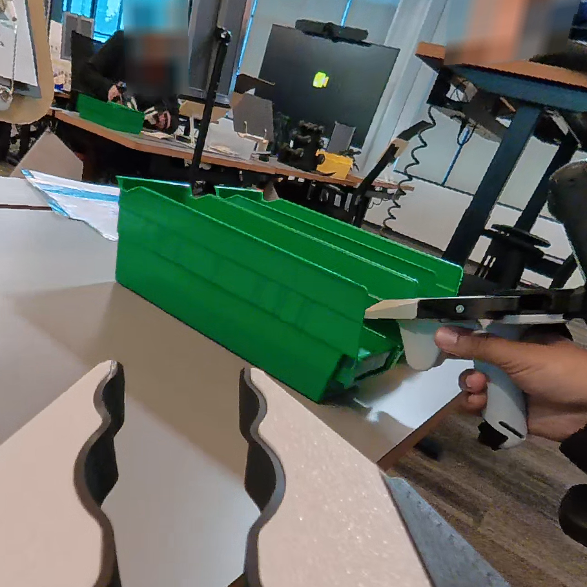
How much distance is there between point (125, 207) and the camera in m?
0.52

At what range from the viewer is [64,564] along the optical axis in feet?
0.21

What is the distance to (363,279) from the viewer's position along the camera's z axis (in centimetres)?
58.9

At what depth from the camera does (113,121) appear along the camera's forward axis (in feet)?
9.09

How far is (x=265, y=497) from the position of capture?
0.10m

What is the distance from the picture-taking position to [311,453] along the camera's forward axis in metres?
0.10

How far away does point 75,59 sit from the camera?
11.244 feet

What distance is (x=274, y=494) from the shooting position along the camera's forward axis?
0.09m

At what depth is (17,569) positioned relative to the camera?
61 millimetres
